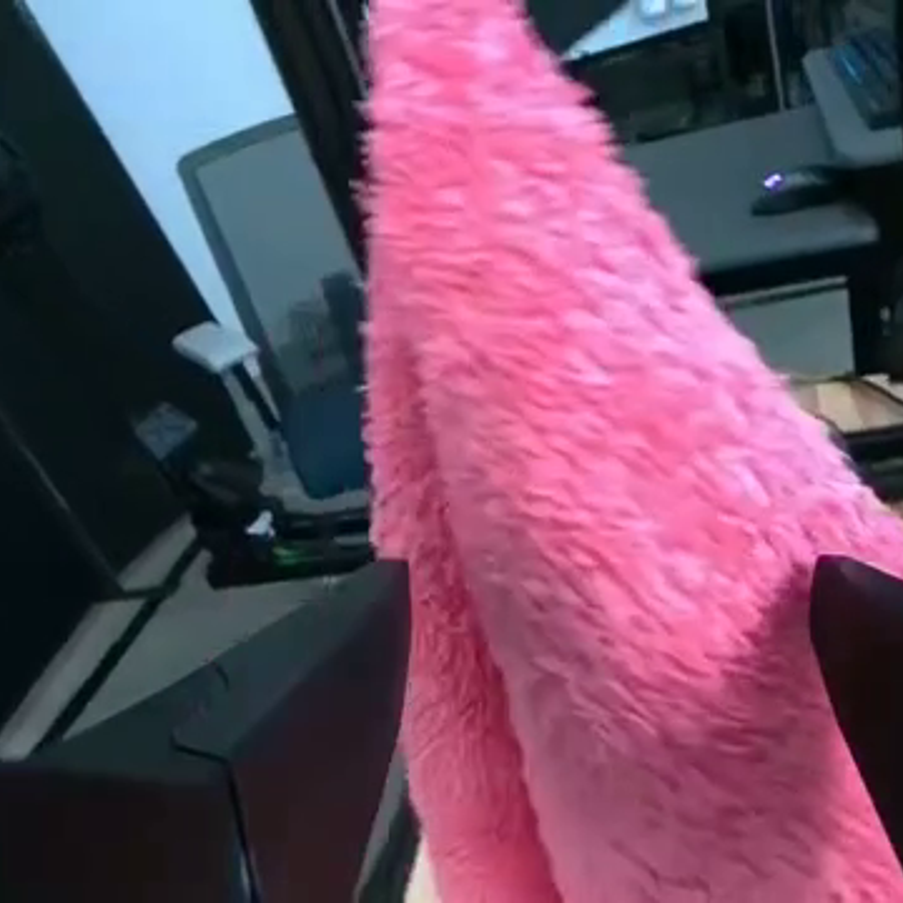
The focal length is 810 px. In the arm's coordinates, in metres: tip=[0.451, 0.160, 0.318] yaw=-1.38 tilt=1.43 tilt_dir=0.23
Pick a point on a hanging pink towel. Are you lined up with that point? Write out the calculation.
Hanging pink towel: at (580, 502)
Spot straight below the gripper: (619, 591)
Error right in the image ≈ -0.001 m
Error up in the image ≈ 0.003 m
Image right, in the arm's axes = (cos(yaw), sin(yaw)) = (cos(-1.38), sin(-1.38)) = (0.190, -0.982)
Image up, in the arm's axes = (-sin(yaw), cos(yaw)) = (0.982, 0.190)
Move = error right * image right + error up * image up = -0.001 * (0.190, -0.982) + 0.003 * (0.982, 0.190) = (0.003, 0.002) m
New position = tip + move = (0.451, 0.160) + (0.003, 0.002) = (0.454, 0.162) m
Length of the move = sqrt(0.003^2 + 0.002^2) = 0.004 m
Lined up (within 0.02 m)? 0.004 < 0.02, so yes
